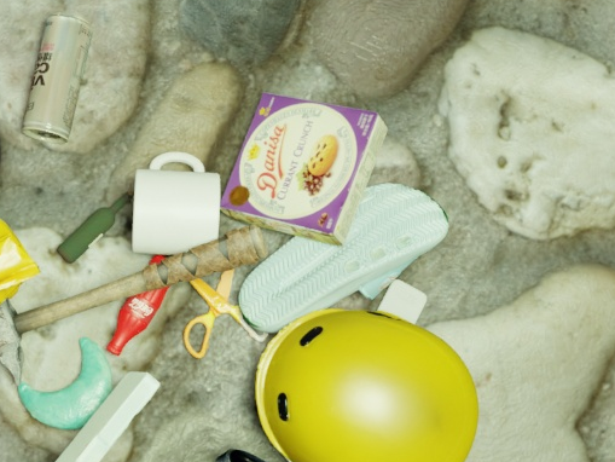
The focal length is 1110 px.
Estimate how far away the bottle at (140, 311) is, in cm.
122.0
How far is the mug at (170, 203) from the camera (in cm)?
121.2
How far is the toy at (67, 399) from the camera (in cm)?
121.1
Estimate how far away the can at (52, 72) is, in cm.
123.0
